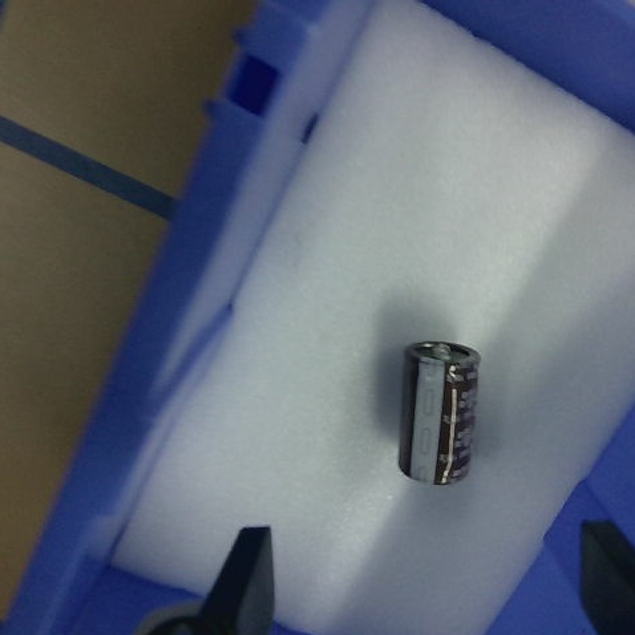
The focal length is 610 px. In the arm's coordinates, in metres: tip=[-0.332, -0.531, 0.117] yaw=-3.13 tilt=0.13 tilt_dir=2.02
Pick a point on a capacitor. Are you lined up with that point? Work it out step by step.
Capacitor: pixel (441, 371)
Going straight down, the gripper lands at: (390, 396)
Error right in the image ~ 0.019 m
Error up in the image ~ 0.019 m
Image right, in the arm's axes = (cos(yaw), sin(yaw)) = (cos(-3.13), sin(-3.13)) = (-1.000, -0.012)
Image up, in the arm's axes = (-sin(yaw), cos(yaw)) = (0.012, -1.000)
Move = error right * image right + error up * image up = 0.019 * (-1.000, -0.012) + 0.019 * (0.012, -1.000) = (-0.019, -0.019) m
Target = tip + move = (-0.332, -0.531) + (-0.019, -0.019) = (-0.351, -0.550) m
Distance to move = sqrt((-0.019)**2 + (-0.019)**2) = 0.027 m
Lined up (within 0.02 m)? 0.027 >= 0.02, so no
